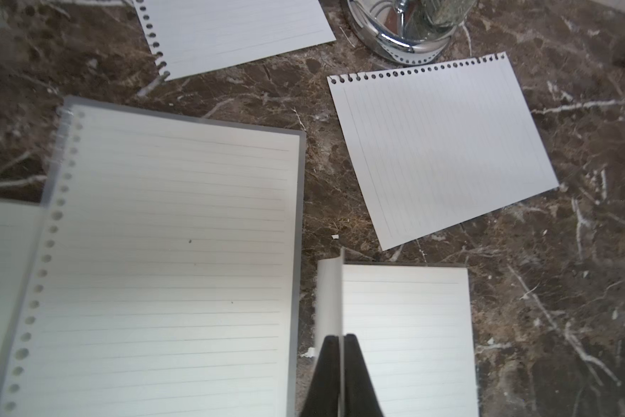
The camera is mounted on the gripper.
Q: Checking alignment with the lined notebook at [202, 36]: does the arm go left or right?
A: left
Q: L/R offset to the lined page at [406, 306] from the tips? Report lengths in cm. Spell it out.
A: right six centimetres
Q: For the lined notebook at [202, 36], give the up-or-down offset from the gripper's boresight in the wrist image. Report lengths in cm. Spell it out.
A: up thirteen centimetres
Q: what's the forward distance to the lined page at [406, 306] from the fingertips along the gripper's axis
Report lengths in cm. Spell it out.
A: ten centimetres
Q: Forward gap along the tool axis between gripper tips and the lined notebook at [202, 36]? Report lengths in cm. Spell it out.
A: twenty-two centimetres
